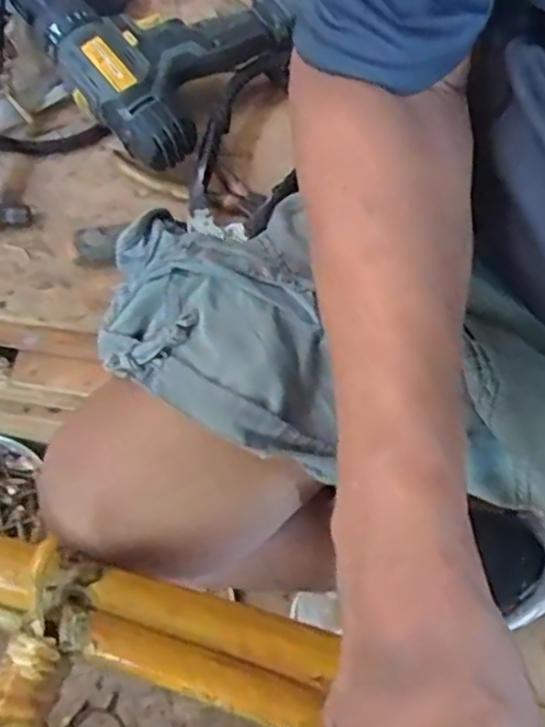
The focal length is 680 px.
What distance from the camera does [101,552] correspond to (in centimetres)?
37.4

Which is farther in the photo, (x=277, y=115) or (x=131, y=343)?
(x=277, y=115)

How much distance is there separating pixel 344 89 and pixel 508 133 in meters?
0.082

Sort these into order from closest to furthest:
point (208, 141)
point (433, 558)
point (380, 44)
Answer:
point (433, 558), point (380, 44), point (208, 141)

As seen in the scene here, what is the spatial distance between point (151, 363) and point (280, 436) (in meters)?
0.081

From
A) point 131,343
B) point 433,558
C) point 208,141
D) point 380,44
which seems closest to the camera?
point 433,558

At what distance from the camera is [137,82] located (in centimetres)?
48.7

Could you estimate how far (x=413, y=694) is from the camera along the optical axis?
21.9cm

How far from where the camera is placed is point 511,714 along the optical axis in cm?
21.6

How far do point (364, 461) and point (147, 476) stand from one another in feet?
0.481

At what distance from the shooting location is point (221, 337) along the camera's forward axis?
35.9cm

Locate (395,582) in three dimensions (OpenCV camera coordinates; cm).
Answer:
(4.1, 7.2, 23.2)

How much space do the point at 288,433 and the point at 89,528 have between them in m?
0.116

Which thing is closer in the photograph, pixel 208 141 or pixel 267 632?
pixel 267 632

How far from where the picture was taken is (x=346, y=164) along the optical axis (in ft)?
0.899

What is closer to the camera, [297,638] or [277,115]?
[297,638]

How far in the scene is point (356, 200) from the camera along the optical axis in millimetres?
269

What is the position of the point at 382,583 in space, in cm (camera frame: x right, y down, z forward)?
(3.7, 7.4, 23.8)

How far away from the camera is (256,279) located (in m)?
0.356

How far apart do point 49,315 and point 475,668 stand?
1.206 ft

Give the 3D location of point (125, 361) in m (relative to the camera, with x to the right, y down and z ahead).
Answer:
(-0.079, -0.002, 0.373)

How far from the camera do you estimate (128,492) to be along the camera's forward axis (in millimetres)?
360

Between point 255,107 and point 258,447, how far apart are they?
33.6 centimetres
